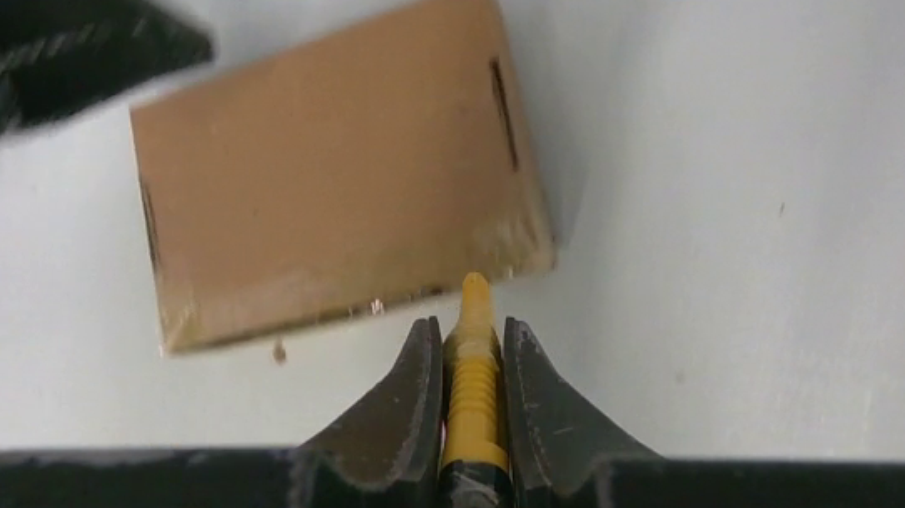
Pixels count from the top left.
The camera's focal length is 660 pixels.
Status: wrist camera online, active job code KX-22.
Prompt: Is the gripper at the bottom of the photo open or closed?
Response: The gripper is closed around a yellow ribbed object.

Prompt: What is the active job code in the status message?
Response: The active job code is KX-22.

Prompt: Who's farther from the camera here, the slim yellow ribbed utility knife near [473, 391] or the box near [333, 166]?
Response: The box

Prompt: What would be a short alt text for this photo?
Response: Yellow ribbed object above a cardboard box

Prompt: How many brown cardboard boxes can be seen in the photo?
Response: There is one brown cardboard box.

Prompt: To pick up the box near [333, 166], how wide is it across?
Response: Roughly 13.6 cm

